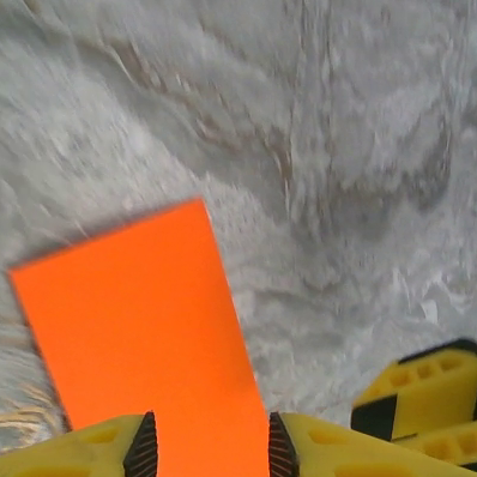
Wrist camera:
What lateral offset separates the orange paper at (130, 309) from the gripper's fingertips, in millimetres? 33 mm to the left, more or less.
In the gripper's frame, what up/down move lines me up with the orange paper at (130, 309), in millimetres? Move 26 mm down.
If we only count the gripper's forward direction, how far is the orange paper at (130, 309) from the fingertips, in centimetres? About 9.2 cm.
